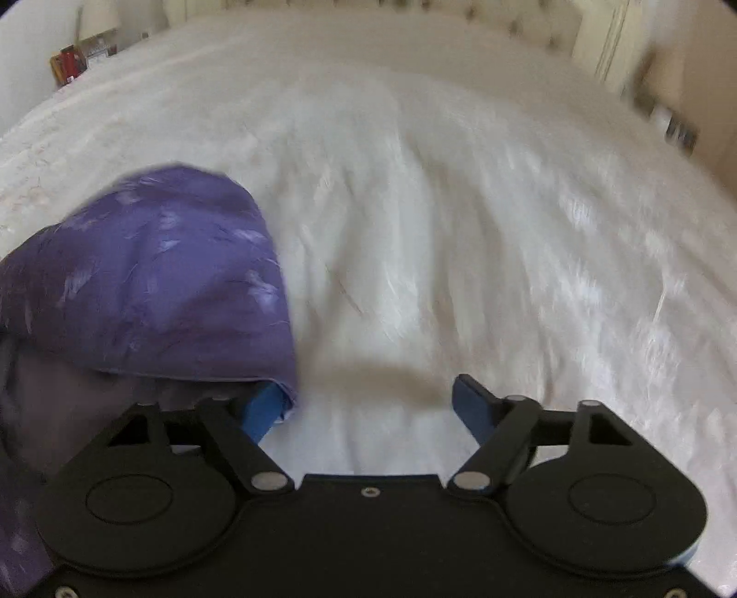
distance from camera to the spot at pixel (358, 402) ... 14.5 centimeters.
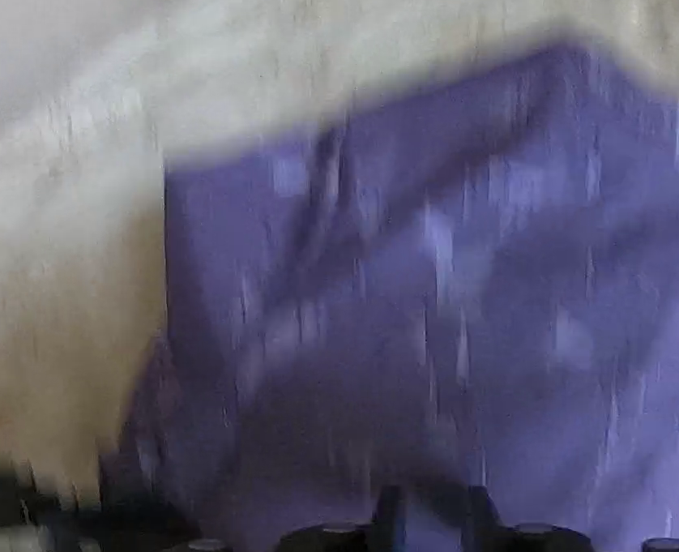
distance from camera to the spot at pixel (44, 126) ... 55.6 centimeters.
